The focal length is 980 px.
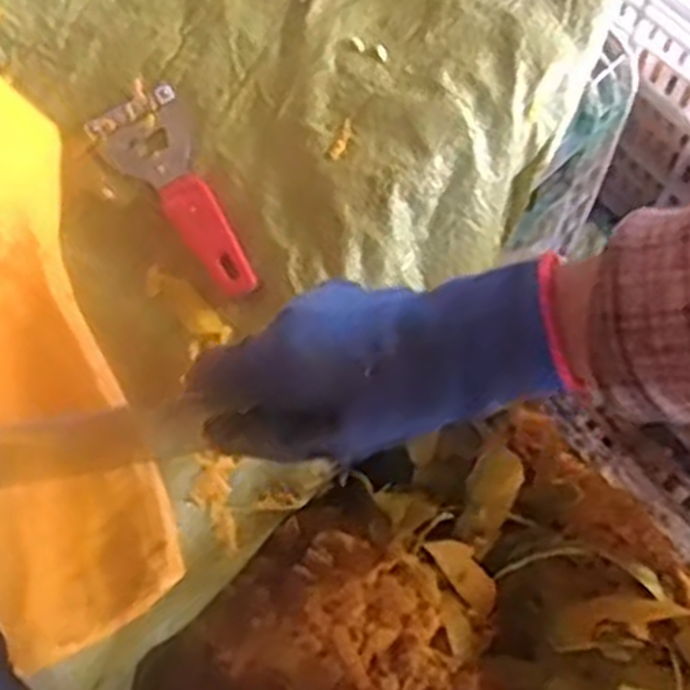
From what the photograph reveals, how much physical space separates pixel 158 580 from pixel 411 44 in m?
0.367

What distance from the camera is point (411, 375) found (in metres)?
0.435

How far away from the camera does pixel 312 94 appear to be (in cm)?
61.1

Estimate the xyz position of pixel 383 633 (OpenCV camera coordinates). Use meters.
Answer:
(0.025, 0.193, 0.697)

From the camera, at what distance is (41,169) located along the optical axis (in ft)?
1.814

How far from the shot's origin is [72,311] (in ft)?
1.749

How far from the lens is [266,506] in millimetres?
570

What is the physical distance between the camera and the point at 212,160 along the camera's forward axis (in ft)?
1.946

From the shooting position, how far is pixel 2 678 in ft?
1.351

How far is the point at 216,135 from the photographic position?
0.602m

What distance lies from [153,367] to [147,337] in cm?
1.9

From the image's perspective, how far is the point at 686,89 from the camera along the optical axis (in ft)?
2.704

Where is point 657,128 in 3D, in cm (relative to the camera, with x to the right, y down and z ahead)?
(27.7, -19.5, 87.0)

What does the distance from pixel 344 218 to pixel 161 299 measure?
116mm

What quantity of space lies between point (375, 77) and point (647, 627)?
1.401ft

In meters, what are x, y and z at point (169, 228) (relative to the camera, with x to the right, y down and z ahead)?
(-0.104, -0.070, 0.573)
